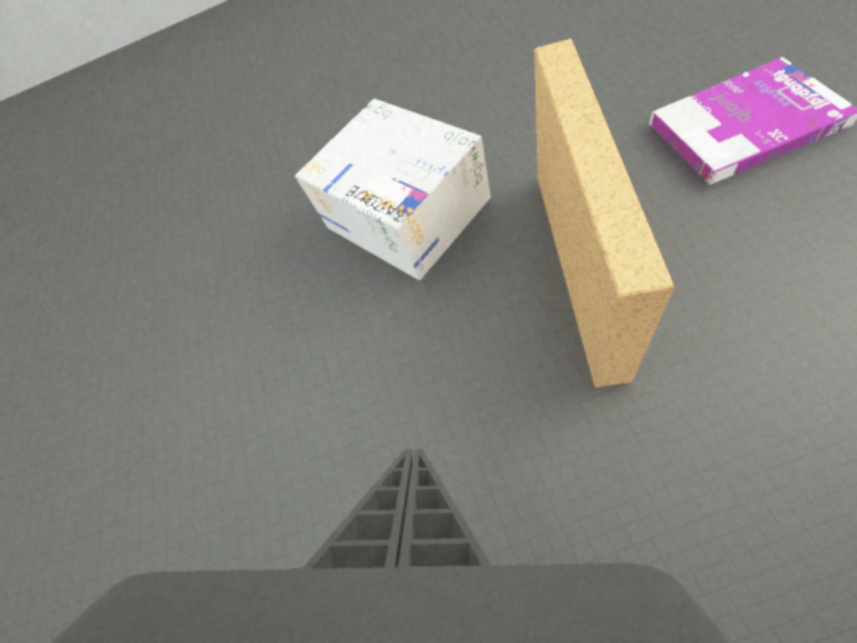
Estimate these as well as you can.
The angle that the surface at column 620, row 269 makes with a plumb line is 89 degrees.
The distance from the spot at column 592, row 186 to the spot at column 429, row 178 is 10.4 cm.
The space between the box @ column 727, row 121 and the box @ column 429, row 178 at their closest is 11.8 cm.
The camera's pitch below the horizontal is 59 degrees.
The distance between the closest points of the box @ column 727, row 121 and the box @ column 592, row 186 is 6.6 cm.
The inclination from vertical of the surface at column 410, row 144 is 90 degrees.
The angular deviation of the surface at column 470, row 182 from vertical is 0 degrees.
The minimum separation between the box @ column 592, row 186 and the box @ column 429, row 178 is 3.3 cm.
